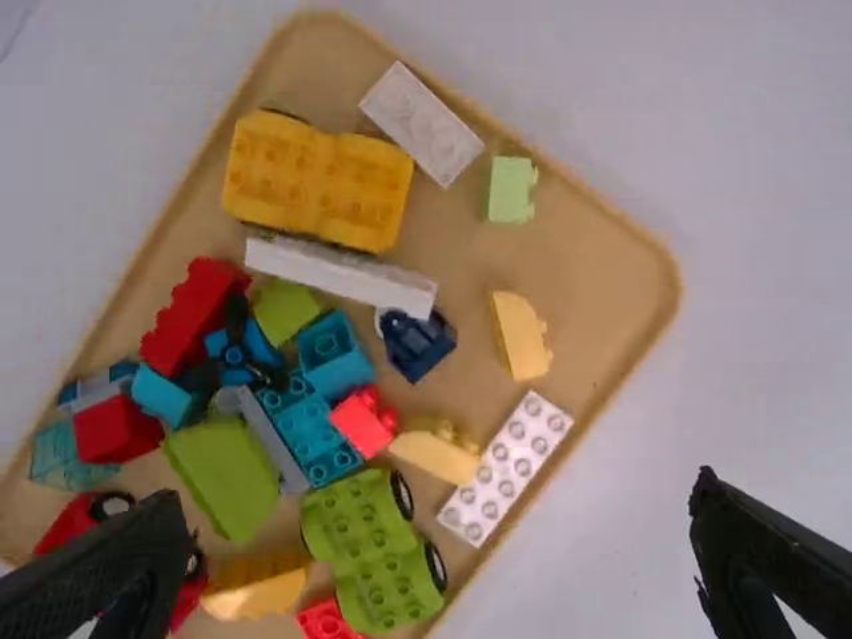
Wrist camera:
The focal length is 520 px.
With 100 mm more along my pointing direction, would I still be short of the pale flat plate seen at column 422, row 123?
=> yep
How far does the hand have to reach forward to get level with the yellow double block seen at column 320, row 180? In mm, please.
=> approximately 210 mm
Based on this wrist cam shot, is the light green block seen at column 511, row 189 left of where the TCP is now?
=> nope
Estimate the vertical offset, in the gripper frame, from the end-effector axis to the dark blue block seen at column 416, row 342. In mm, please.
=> down 55 mm
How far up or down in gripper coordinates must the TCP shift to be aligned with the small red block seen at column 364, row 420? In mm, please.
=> down 97 mm
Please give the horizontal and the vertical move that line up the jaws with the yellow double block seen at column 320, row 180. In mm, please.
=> left 63 mm, up 20 mm
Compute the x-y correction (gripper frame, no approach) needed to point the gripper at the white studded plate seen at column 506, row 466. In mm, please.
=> right 40 mm, down 137 mm
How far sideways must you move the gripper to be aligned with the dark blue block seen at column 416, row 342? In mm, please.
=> left 12 mm
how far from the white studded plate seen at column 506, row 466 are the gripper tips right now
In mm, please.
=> approximately 220 mm
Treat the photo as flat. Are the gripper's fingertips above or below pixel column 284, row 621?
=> above
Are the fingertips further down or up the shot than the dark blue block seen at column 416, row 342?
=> down
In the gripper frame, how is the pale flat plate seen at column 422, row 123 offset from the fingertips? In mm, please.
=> left 8 mm, up 47 mm, forward 228 mm
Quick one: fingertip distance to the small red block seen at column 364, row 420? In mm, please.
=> approximately 190 mm
